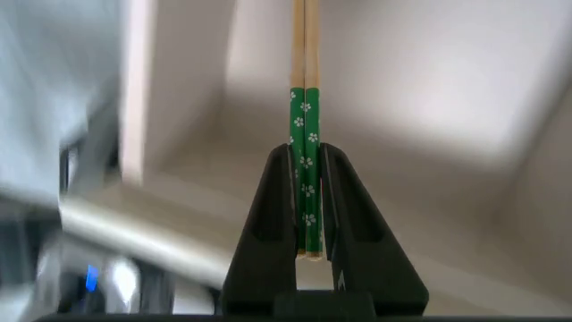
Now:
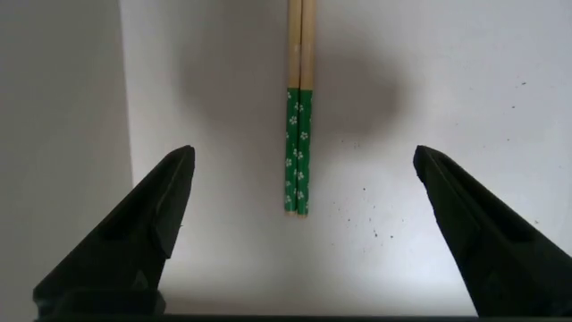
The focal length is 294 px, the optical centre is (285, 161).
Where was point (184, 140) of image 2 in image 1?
[269, 5]
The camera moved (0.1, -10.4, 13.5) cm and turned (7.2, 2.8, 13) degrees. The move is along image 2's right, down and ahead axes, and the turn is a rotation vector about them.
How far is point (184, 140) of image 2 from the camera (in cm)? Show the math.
Match in image 1: (269, 5)
Lens distortion: small
Without the rotation = (269, 5) rotated by (-7.2, -2.8, -13) degrees = (227, 57)
Disparity in y = 57 - 140 = -83 px
Pixels from centre = 57 - 161 = -104 px
Depth = (focal length × move down - pixels from centre × move ahead) / disparity = (294 × (-10.4) - (-104) × 13.5) / (-83) = (-3057.6 - (-1404)) / (-83) = -1653.6 / (-83) = 19.9 cm
